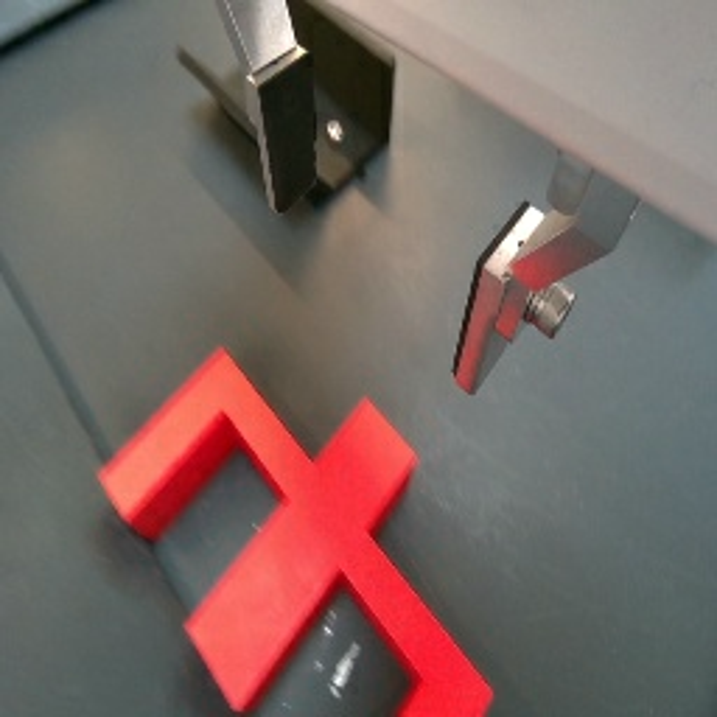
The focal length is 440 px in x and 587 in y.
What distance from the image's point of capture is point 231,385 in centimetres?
20.3

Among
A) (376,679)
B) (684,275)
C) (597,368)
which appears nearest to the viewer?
(376,679)

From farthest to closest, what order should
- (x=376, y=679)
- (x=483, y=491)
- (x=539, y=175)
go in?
(x=539, y=175)
(x=483, y=491)
(x=376, y=679)

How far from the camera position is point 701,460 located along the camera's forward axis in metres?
0.220

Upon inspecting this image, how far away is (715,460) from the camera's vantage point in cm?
22.0

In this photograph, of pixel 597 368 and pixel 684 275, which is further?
pixel 684 275

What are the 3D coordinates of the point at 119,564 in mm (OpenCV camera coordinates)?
(-98, 65, 183)

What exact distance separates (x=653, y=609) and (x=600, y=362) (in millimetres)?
96

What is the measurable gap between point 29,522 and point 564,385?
25.6cm

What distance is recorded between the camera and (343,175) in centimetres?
28.9

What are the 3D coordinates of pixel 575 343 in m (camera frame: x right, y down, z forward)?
(0.128, -0.006, 0.247)

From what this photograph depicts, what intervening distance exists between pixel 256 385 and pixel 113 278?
0.355 ft

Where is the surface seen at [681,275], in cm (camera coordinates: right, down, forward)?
(20.3, -3.8, 26.5)

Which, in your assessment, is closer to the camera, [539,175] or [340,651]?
[340,651]

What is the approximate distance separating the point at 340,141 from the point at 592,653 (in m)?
0.261

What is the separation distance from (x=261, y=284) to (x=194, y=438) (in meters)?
0.093

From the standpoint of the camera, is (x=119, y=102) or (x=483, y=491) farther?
(x=119, y=102)

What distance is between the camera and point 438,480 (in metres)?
0.217

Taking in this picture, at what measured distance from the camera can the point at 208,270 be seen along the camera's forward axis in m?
0.267

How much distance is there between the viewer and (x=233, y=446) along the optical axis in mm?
221

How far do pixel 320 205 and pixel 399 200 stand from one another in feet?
0.170

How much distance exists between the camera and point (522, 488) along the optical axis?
0.215 metres

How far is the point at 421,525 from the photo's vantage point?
0.683 ft
